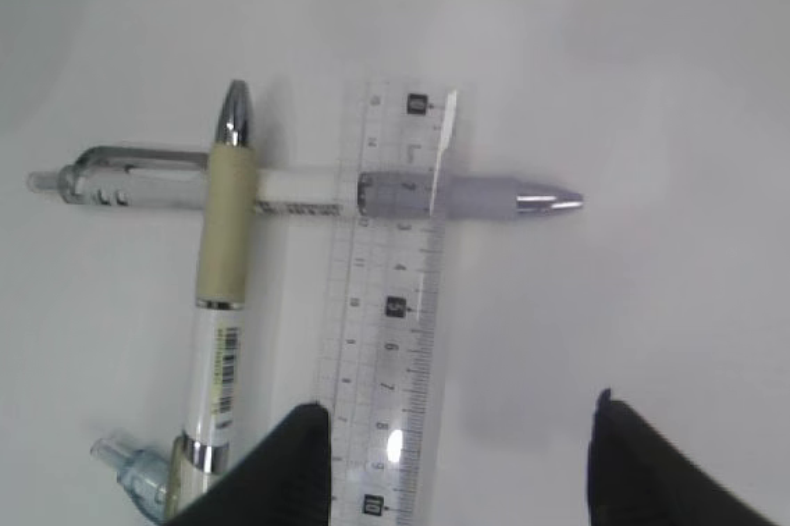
If air were blown at the beige pen at (220, 281) from the outside inward toward the photo's middle, which way would the beige pen at (220, 281) be pushed, left or right?
right

Suppose the picture is shown in a mirror. Does the beige pen at (220, 281) then appear on the left?
no

